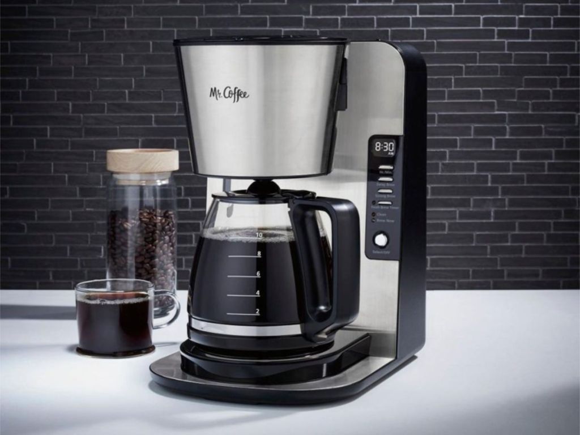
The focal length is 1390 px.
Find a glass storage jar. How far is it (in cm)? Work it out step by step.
Pixel: (143, 218)
Edge pixels: (138, 149), (156, 315)
Size in pixels = √((156 − 138)² + (315 − 149)²) = 167 px
Real size ≈ 20.6 cm
Distance from the camera = focal length × real size / size in pixels = 1390 × 20.6 / 167 = 171.5 cm
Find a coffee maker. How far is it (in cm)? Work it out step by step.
Pixel: (307, 213)
Edge pixels: (289, 402), (315, 39)
Size in pixels = √((315 − 289)² + (402 − 39)²) = 364 px
Real size ≈ 35.1 cm
Distance from the camera = focal length × real size / size in pixels = 1390 × 35.1 / 364 = 134.0 cm
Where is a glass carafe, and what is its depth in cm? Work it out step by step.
Pixel: (273, 271)
Edge pixels: (190, 332), (356, 210)
Size in pixels = √((356 − 190)² + (332 − 210)²) = 206 px
Real size ≈ 19.7 cm
Distance from the camera = focal length × real size / size in pixels = 1390 × 19.7 / 206 = 132.9 cm
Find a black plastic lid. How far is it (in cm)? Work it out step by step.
Pixel: (262, 40)
Edge pixels: (173, 40), (347, 40)
Size in pixels = 347 − 173 = 174 px
Real size ≈ 16.2 cm
Distance from the camera = focal length × real size / size in pixels = 1390 × 16.2 / 174 = 129.4 cm
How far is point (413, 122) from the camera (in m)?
1.46
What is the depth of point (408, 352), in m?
1.48
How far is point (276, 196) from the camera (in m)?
1.33
